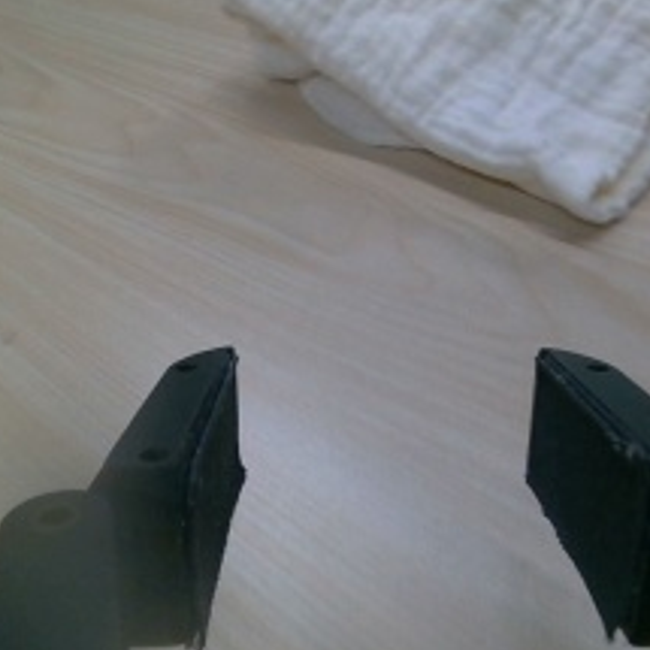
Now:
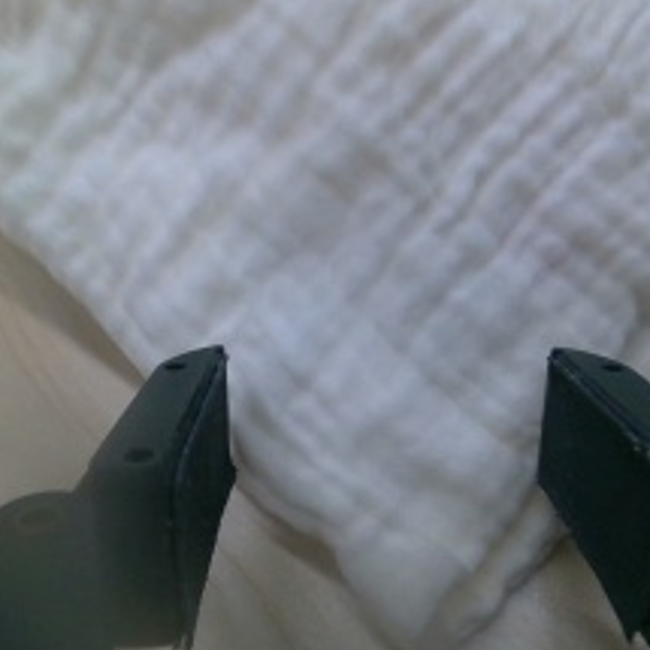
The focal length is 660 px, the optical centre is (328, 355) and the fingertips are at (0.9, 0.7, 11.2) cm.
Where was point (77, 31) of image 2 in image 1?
out of view
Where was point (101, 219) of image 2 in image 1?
[375, 45]
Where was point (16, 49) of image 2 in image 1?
out of view
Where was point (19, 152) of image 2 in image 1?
[327, 17]
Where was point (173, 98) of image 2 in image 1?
out of view
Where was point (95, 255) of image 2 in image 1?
[373, 64]
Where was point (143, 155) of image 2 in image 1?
[394, 16]
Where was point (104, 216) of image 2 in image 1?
[377, 44]
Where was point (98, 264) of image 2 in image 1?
[375, 69]
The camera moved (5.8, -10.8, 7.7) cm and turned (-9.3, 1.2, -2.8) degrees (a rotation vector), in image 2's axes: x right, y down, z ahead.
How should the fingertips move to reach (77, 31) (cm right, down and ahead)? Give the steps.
In image 1: out of view, so can't triangulate
Estimated depth: about 11.8 cm
Right of the camera = (x - centre x) * depth / focal length = (77 - 328) * 11.8 / 660 = -4.5 cm
Down from the camera = (y - centre y) * depth / focal length = (31 - 355) * 11.8 / 660 = -5.8 cm
Offset = (right, down, depth) - fingertips = (-4.5, -5.8, 11.8) - (0.9, 0.7, 11.2) = (-5.4, -6.5, 0.6) cm
Would closing now pinch that exact spot? no
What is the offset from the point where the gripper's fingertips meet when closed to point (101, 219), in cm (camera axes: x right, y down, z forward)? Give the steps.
In image 1: (375, 45)
Lens distortion: small
With the camera's turn undone = (375, 45) rotated by (9.3, -1.2, 2.8) degrees = (384, -95)
Shift in y = -95 - 219 = -314 px
Pixels from centre = -95 - 355 = -450 px
Depth = (focal length * move down - pixels from centre * move ahead) / shift = (660 * (-10.8) - (-450) * 7.7) / (-314) = (-7128 - (-3465)) / (-314) = -3663 / (-314) = 11.7 cm
Right of the camera = (x - centre x) * depth / focal length = (101 - 328) * 11.7 / 660 = -4.0 cm
Down from the camera = (y - centre y) * depth / focal length = (219 - 355) * 11.7 / 660 = -2.4 cm
Offset = (right, down, depth) - fingertips = (-4.0, -2.4, 11.7) - (0.9, 0.7, 11.2) = (-4.9, -3.1, 0.5) cm
Would closing now pinch that exact spot? no
